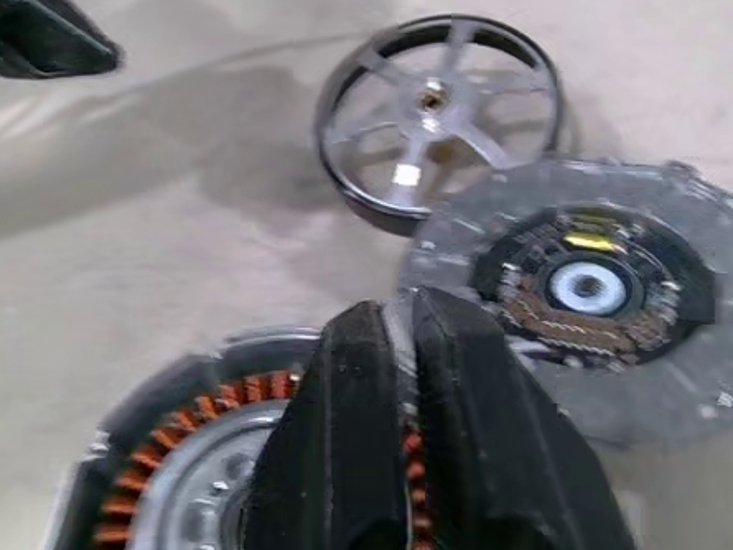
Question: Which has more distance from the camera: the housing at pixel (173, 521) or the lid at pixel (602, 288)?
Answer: lid

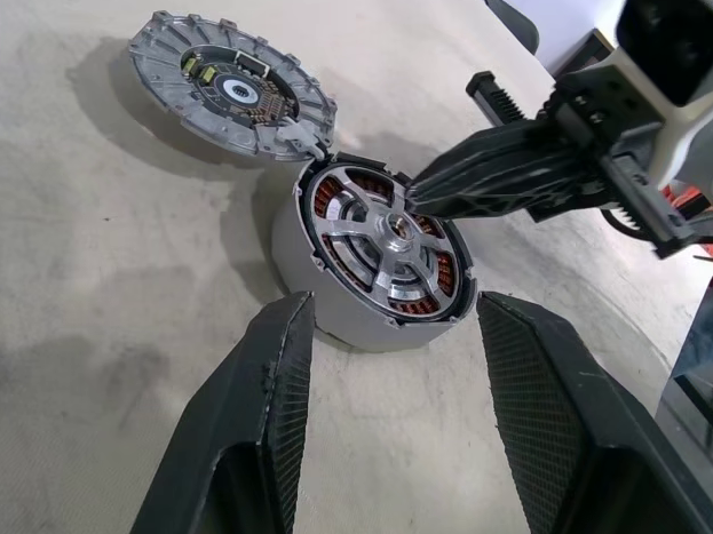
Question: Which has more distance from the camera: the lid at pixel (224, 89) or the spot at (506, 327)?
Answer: lid at pixel (224, 89)

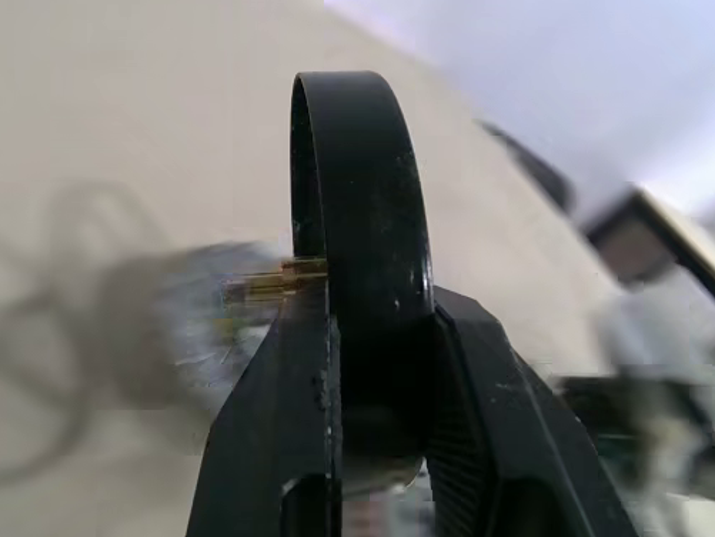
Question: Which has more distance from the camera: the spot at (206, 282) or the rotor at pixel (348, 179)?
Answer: spot at (206, 282)

